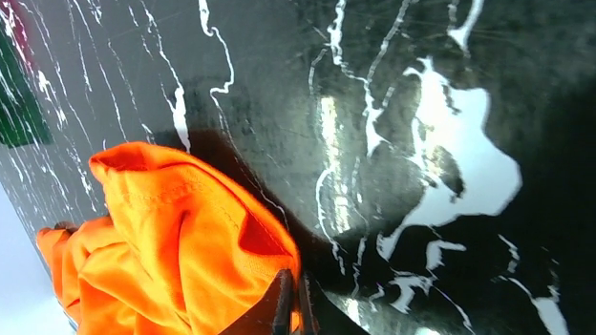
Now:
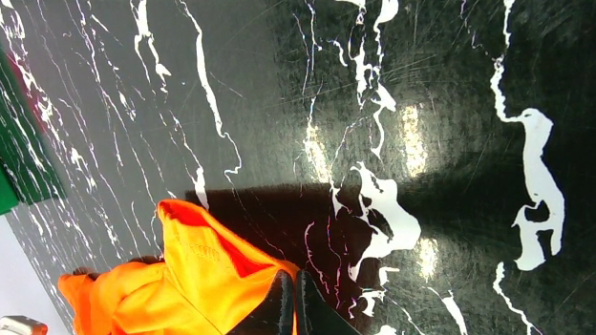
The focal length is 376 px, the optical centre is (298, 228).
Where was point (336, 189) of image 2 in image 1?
[375, 111]
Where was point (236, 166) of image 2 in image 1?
[226, 81]
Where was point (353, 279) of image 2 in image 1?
[385, 256]
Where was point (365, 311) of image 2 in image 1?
[395, 304]
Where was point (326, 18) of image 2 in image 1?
out of view
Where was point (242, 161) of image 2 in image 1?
[234, 73]
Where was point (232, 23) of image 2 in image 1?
out of view
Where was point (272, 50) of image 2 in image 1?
out of view
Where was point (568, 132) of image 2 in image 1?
out of view
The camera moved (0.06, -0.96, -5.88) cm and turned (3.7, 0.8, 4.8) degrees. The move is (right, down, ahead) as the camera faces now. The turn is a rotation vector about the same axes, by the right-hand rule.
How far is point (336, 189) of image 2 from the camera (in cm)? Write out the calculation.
Same point in image 1: (375, 111)
Lens distortion: small
Without the rotation = (375, 111) rotated by (-3.7, -0.8, -4.8) degrees = (359, 132)
Disparity in y = 132 - 189 = -57 px
Pixels from centre = 132 - 228 = -96 px
Depth = (focal length × move down - pixels from centre × move ahead) / disparity = (376 × (-0.96) - (-96) × (-5.88)) / (-57) = (-360.96 - 564.48) / (-57) = -925.44 / (-57) = 16.2 cm
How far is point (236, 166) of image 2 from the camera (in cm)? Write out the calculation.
Same point in image 1: (226, 81)
Lens distortion: small
Without the rotation = (226, 81) rotated by (-3.7, -0.8, -4.8) degrees = (211, 114)
Disparity in y = 114 - 166 = -52 px
Pixels from centre = 114 - 228 = -114 px
Depth = (focal length × move down - pixels from centre × move ahead) / disparity = (376 × (-0.96) - (-114) × (-5.88)) / (-52) = (-360.96 - 670.32) / (-52) = -1031.28 / (-52) = 19.8 cm
